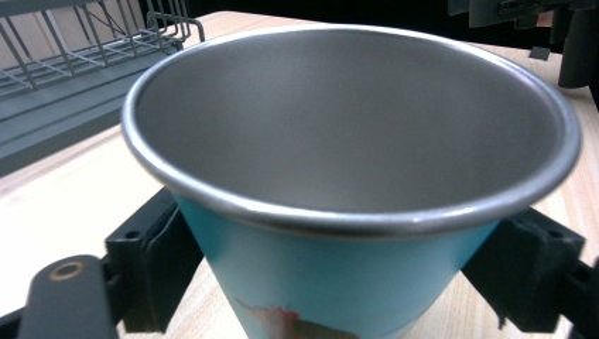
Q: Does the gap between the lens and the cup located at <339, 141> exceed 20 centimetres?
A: no
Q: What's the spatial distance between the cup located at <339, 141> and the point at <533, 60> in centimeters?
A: 41.3 centimetres
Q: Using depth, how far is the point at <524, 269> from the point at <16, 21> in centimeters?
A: 186.1 centimetres
